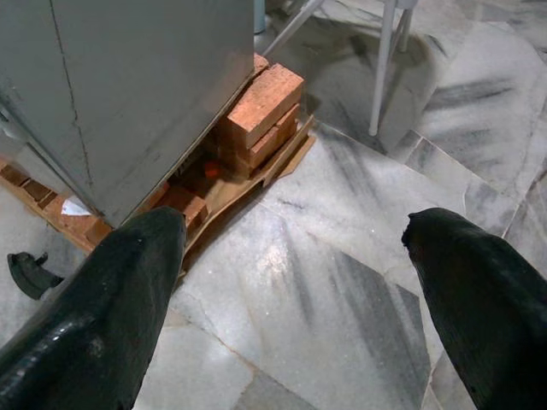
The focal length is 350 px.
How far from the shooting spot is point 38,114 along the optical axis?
0.346m

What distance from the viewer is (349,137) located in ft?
3.180

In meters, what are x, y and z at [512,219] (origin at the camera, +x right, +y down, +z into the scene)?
(0.616, 0.049, 0.889)

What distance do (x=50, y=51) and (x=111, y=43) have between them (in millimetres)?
72

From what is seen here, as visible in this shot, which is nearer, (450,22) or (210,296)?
(210,296)

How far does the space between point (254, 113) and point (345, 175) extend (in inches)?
12.38

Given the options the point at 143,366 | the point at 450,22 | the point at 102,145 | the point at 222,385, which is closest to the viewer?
the point at 143,366

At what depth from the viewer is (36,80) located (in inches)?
12.88

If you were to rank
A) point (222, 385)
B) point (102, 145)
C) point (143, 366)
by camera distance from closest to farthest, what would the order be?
point (143, 366) → point (102, 145) → point (222, 385)

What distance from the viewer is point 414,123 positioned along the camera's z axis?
3.316 feet

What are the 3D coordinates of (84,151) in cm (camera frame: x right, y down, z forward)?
(-23.3, -6.1, 42.2)

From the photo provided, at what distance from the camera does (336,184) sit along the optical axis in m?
0.898

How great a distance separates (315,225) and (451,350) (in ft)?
2.514

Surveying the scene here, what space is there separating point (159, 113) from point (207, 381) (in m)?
0.515

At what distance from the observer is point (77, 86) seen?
36.9 cm

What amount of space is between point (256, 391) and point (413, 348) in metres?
0.342

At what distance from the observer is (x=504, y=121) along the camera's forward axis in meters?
1.042

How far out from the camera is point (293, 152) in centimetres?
92.8

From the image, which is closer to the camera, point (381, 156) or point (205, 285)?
point (205, 285)

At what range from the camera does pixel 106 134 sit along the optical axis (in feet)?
1.442

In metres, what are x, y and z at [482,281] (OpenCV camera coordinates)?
(0.041, 0.016, 0.068)

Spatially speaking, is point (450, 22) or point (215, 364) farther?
point (450, 22)

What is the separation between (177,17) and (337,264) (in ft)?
1.944
